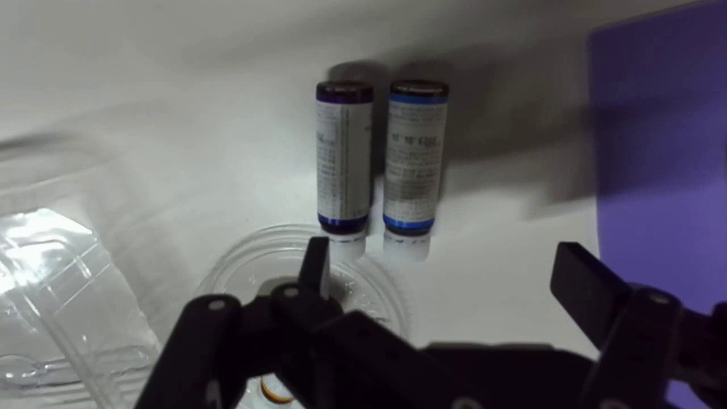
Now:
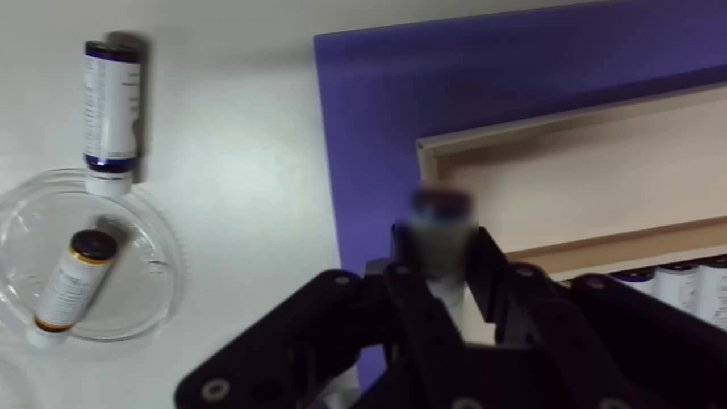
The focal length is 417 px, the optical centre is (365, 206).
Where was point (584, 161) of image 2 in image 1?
out of view
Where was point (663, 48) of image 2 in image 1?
out of view
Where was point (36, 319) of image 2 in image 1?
[265, 392]
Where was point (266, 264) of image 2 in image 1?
[509, 315]
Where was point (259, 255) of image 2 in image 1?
[500, 306]
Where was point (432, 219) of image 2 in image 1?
moved
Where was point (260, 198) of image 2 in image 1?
[506, 241]
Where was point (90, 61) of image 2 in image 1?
[328, 108]
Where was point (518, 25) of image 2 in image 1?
out of view
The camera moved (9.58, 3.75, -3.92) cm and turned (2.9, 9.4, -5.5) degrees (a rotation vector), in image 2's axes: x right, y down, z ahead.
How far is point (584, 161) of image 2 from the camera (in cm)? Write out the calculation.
In image 1: out of view, so can't triangulate
Estimated depth ≈ 23.9 cm
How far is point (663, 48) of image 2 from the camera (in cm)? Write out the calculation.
In image 1: out of view, so can't triangulate
Estimated depth ≈ 22.2 cm
